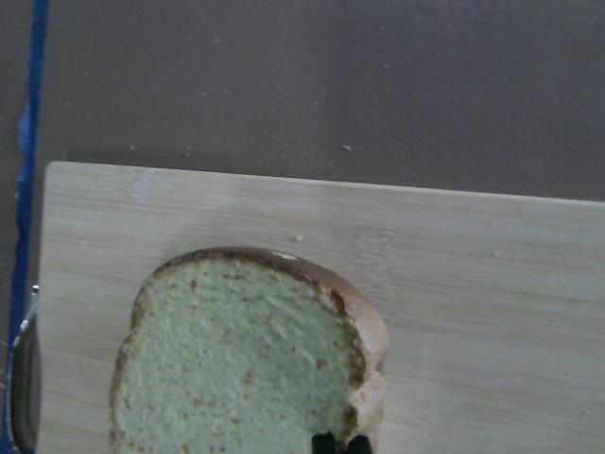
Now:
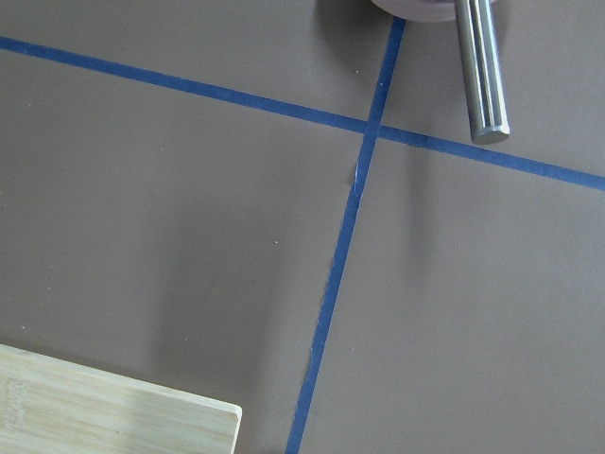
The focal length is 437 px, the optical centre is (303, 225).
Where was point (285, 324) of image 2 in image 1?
out of view
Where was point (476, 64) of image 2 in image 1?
out of view
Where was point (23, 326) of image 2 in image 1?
[352, 144]
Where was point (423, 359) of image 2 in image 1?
out of view
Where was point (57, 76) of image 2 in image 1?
out of view
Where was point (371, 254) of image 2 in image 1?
out of view
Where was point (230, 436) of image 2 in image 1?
out of view
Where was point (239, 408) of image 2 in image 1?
out of view
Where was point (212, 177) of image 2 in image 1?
out of view
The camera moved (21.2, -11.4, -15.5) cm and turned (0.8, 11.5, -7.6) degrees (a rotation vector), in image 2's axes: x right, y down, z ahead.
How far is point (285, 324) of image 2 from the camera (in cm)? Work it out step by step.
In image 1: out of view, so can't triangulate
Depth by eye: about 34.1 cm
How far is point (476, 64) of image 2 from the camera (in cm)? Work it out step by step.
In image 1: out of view, so can't triangulate
Depth by eye: about 23.4 cm
